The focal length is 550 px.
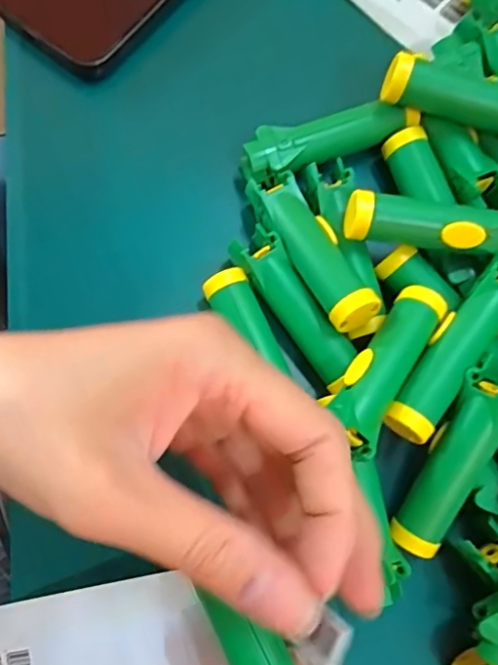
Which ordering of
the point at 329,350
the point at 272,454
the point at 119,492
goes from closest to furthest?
the point at 119,492
the point at 272,454
the point at 329,350

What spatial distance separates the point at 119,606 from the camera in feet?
0.657

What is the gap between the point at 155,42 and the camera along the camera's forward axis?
28.7 cm

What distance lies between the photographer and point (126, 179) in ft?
1.022

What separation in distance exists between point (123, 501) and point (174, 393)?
32 millimetres

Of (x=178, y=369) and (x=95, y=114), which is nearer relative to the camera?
(x=178, y=369)

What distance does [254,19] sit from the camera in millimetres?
312

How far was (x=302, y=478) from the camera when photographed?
0.158m

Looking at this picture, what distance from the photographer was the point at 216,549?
0.453ft

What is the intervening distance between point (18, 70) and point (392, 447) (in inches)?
10.06

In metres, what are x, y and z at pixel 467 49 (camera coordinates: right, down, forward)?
(0.099, -0.130, 0.280)

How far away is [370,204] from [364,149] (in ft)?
0.172

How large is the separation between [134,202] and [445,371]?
19.5cm

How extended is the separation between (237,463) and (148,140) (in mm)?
196

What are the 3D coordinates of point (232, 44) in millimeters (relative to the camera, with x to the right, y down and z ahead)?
(-11, -153, 308)

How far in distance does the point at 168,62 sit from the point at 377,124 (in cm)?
11.4

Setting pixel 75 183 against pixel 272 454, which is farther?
pixel 75 183

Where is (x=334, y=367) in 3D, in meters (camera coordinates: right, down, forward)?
(0.034, 0.015, 0.231)

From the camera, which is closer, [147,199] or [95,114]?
[95,114]

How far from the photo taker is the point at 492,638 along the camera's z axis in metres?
0.197

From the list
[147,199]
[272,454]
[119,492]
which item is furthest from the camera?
[147,199]

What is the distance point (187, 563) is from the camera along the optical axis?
13.6cm

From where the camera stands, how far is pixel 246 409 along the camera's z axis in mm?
153
